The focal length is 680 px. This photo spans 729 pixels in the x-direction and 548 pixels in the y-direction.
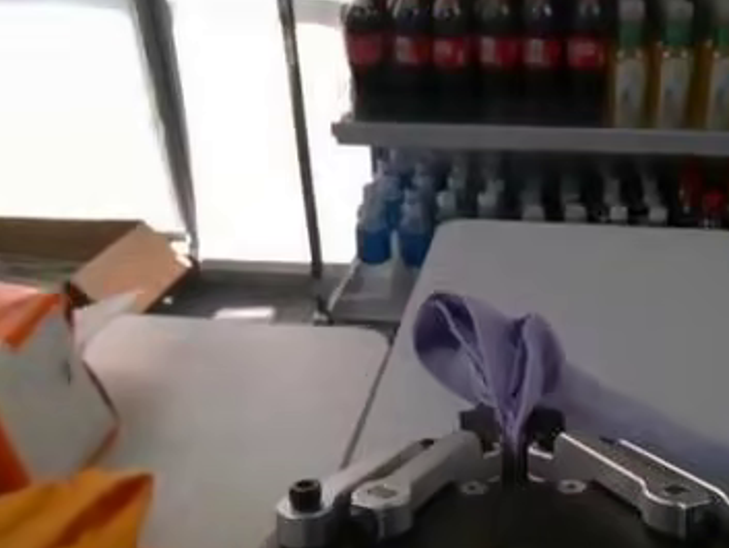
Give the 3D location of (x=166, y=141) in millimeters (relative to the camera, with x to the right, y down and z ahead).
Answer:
(-534, -364, 1956)

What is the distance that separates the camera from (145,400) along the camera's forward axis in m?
0.448

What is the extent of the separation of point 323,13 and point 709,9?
88.1 centimetres

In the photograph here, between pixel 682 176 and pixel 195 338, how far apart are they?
96.5cm

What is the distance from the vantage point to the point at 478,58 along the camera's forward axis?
1.065 metres

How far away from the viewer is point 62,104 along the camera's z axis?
1975 millimetres

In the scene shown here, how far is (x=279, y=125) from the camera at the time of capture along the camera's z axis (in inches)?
73.61

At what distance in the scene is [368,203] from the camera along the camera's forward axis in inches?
49.69

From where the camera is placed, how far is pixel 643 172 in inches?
48.47

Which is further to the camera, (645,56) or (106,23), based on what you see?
(106,23)

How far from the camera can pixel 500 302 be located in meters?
0.507

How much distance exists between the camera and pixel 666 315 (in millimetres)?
472

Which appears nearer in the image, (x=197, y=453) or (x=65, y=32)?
(x=197, y=453)

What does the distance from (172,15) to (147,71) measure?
0.160 metres

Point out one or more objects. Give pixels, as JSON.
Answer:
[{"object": "purple fabric", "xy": [498, 348]}]

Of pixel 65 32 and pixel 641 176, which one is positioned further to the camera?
pixel 65 32

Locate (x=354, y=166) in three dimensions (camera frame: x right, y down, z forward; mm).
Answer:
(-21, -272, 1737)

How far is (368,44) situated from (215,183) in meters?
1.027
